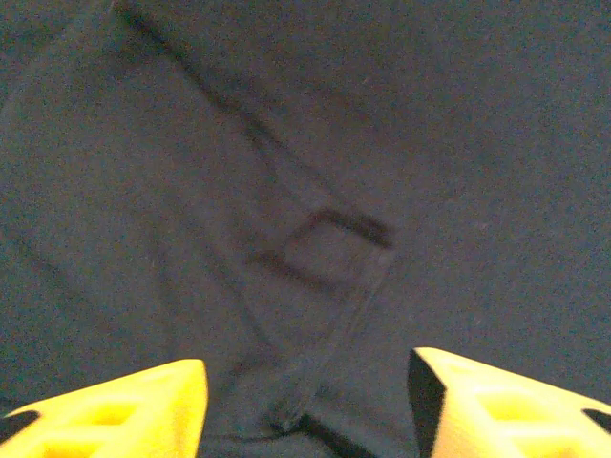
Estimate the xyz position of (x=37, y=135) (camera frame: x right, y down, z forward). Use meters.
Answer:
(-0.127, -0.046, 0.180)

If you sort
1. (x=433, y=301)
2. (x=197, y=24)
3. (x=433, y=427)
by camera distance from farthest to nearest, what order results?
1. (x=433, y=301)
2. (x=197, y=24)
3. (x=433, y=427)

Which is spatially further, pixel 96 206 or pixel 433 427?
pixel 96 206

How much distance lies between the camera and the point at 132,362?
19.8 centimetres

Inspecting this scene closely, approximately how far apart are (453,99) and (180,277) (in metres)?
0.160

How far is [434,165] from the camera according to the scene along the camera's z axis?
0.183 m

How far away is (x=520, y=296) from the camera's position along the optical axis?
0.193 m

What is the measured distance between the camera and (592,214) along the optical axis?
0.614 feet

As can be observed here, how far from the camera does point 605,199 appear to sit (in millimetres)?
186

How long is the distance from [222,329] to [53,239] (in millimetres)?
97

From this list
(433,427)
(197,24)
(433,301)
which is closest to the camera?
(433,427)

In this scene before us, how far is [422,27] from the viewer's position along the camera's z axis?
0.173m

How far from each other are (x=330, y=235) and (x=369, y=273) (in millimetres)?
28

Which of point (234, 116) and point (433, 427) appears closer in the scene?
point (433, 427)

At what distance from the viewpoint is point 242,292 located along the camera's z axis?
0.632ft

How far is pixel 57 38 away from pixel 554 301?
0.910 feet

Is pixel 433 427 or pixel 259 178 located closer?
pixel 433 427

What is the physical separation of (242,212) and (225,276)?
0.034m

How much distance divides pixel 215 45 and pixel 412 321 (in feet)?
0.549

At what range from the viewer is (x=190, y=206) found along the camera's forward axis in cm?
18.6

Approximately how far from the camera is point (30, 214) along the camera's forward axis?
186 millimetres

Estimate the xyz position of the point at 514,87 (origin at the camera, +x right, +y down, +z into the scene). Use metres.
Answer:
(0.102, -0.068, 0.178)

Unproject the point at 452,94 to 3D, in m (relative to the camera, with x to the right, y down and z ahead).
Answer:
(0.073, -0.064, 0.178)
